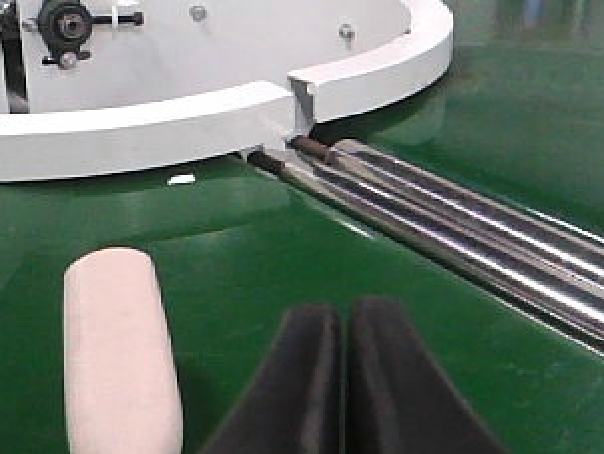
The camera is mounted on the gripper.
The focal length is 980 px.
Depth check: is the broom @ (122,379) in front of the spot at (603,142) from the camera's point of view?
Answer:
Yes.
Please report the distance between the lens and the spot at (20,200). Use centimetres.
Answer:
It's about 61.4 cm away.
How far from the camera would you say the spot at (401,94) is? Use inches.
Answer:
Depth: 30.3 in.
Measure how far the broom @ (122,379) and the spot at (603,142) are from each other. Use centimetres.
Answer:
About 47.5 cm.
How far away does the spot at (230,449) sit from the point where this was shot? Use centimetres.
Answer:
Looks like 8.6 cm.
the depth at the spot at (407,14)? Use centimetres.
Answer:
It's roughly 92.0 cm from the lens.
